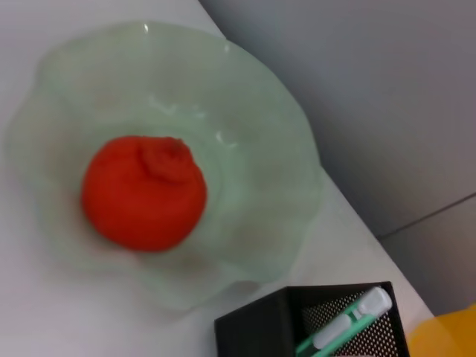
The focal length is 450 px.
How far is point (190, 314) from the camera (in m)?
0.32
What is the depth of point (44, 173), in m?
0.33
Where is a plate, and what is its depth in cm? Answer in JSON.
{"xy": [253, 120], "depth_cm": 38.5}
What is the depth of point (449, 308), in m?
0.46
